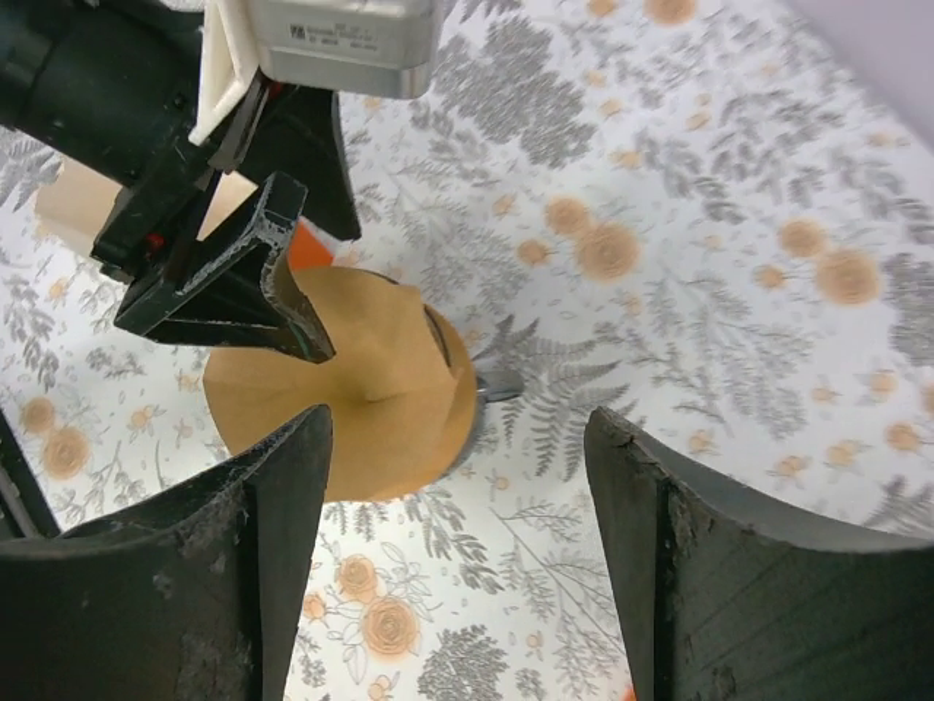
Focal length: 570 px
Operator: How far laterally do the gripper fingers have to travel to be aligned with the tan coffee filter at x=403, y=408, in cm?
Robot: That's 2.6 centimeters to the left.
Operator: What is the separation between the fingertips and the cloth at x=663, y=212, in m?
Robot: About 0.345 meters.
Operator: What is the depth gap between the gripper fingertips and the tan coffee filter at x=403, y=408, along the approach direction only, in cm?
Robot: 7.4 centimeters ahead.
